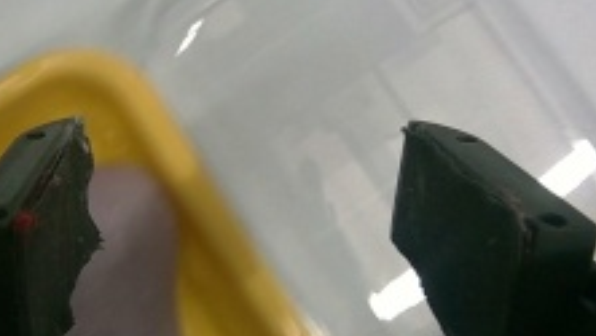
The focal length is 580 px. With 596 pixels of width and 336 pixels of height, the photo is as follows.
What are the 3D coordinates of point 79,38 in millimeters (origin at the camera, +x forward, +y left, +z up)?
(159, 63, 37)

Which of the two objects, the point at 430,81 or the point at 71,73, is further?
the point at 430,81

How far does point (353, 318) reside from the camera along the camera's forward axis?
0.171m

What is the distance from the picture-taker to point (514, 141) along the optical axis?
183mm

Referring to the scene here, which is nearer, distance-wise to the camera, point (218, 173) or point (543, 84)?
point (218, 173)

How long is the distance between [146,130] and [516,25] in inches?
4.50

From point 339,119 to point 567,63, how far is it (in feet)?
0.231

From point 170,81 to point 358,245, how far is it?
0.071 meters

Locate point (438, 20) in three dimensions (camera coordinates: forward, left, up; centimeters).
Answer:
(18.0, -4.0, 4.4)

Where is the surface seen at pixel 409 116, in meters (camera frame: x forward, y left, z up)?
(0.177, -0.031, 0.015)

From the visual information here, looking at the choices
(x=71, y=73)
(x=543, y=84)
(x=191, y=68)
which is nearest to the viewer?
(x=71, y=73)

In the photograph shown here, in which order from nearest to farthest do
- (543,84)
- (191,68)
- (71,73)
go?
(71,73) → (191,68) → (543,84)

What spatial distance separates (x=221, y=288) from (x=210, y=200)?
0.025m

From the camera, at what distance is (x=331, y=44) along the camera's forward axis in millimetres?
173

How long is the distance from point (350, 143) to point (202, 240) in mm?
52

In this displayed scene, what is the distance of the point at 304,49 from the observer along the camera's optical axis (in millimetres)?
171

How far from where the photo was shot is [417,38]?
17.8 cm

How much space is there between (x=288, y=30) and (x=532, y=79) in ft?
0.241

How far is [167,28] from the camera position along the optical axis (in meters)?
0.164

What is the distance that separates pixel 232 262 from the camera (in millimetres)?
149

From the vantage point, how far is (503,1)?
0.605ft

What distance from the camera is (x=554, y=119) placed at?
18.6 cm
